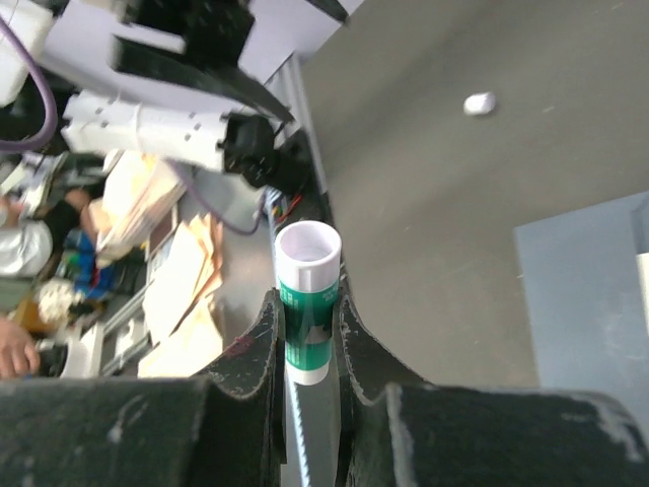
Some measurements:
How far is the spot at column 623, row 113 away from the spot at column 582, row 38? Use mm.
about 98 mm
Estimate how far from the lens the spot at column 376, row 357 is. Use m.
about 0.087 m
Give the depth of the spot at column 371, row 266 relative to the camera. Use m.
about 0.492 m
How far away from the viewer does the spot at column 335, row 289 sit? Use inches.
about 5.0 in
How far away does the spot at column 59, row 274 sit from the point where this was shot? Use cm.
about 293.3 cm
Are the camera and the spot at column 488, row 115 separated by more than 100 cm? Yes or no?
no
